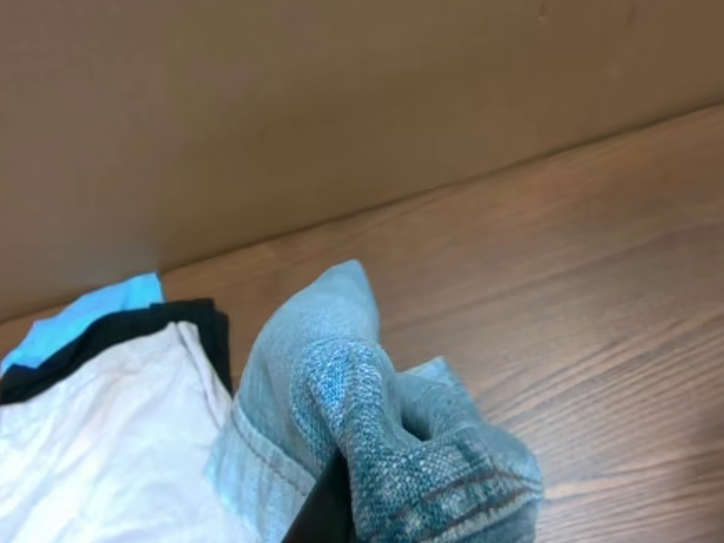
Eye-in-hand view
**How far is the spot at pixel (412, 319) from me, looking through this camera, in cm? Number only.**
62.1

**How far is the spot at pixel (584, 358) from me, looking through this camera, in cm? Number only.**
56.4

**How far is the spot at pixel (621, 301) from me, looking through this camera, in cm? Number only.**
58.7

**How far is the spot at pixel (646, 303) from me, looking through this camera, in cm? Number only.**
58.1

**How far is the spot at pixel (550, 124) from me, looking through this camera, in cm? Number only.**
64.1

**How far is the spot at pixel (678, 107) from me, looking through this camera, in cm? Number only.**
67.5

